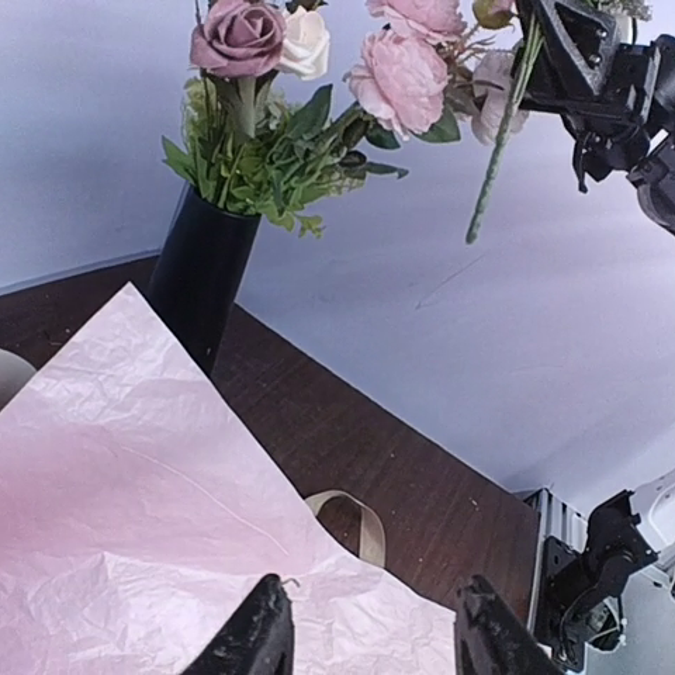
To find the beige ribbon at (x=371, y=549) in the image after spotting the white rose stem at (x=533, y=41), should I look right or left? Left.
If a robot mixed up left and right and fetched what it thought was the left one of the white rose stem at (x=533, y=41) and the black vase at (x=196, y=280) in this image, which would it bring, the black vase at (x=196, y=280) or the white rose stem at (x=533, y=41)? The white rose stem.
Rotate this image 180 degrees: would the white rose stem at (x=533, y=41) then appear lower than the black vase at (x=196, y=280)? Yes.
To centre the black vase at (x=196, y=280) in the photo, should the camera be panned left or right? Left.
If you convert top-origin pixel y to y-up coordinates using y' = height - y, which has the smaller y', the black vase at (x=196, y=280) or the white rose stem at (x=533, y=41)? The black vase.
